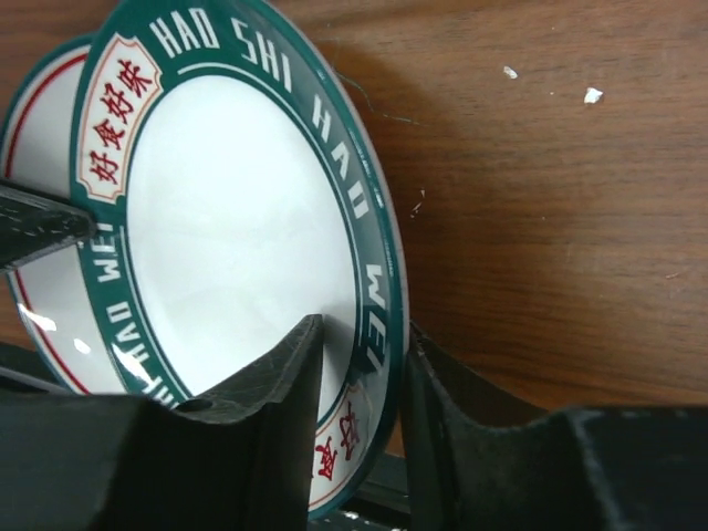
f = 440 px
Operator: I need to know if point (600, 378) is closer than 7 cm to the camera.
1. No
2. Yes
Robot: 1
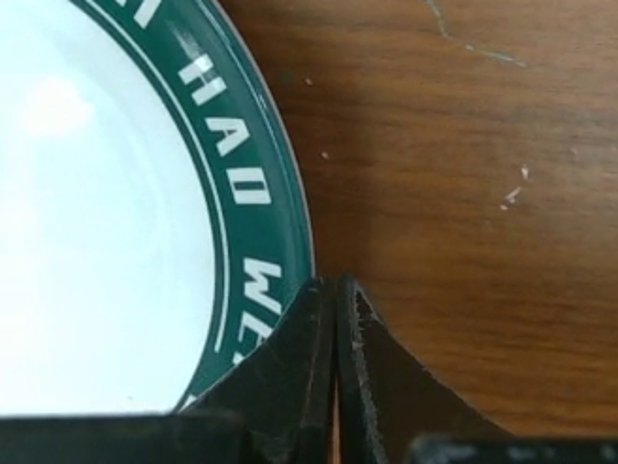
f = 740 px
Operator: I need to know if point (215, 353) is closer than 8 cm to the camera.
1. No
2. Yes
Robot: 1
